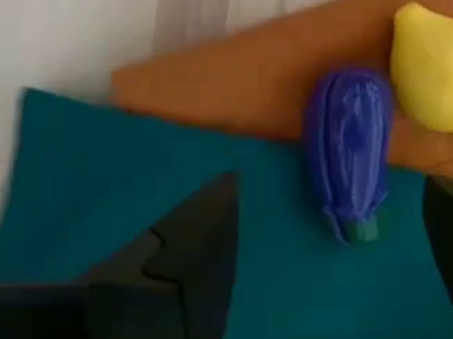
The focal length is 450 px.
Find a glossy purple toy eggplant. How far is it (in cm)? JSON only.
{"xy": [349, 113], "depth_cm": 17.6}
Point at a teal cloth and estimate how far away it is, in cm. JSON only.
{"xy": [336, 302], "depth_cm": 20.2}
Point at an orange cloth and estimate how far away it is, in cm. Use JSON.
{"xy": [231, 85], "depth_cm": 18.0}
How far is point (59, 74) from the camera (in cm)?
17.4
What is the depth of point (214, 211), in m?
0.082
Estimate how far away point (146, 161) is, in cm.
16.6
